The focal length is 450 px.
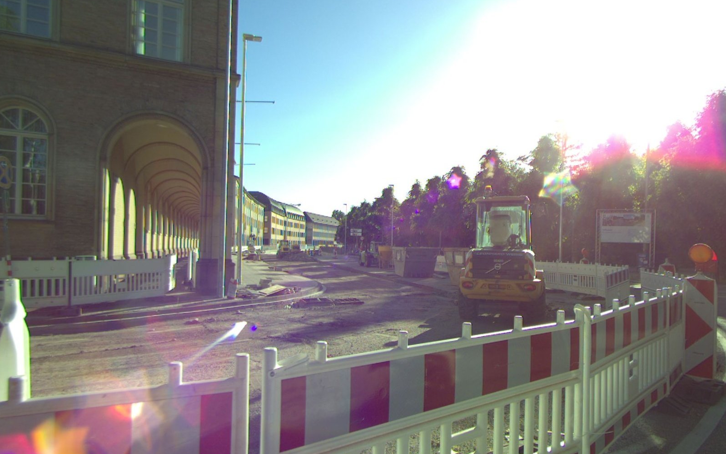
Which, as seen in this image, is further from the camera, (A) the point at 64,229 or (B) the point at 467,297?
(A) the point at 64,229

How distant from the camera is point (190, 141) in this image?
12694 millimetres

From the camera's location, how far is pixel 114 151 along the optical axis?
44.8 feet

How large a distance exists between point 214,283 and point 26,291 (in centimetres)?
423

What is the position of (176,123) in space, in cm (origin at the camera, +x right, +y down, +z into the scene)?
(-509, -270, 1238)

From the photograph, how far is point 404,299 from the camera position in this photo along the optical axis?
44.0ft

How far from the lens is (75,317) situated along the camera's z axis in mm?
8795

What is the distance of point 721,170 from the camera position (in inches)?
840

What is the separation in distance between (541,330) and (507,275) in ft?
5.12

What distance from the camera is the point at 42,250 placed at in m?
11.0

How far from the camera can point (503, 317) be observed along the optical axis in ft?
33.2

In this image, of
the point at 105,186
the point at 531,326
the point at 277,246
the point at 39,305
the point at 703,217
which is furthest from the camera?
the point at 277,246

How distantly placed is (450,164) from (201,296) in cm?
4221

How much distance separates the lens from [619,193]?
29.5m

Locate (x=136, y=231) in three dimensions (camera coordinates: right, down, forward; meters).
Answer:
(-10.20, 0.19, 20.25)

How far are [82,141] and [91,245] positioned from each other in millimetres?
2524

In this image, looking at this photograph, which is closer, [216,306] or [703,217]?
[216,306]

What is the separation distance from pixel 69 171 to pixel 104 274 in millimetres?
3044

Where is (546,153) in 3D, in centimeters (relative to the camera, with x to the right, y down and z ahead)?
(1470, -563, 3572)

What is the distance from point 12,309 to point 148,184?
15117mm

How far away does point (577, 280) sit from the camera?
14.5 m

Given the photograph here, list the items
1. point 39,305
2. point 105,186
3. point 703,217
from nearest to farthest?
1. point 39,305
2. point 105,186
3. point 703,217

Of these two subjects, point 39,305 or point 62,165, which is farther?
point 62,165
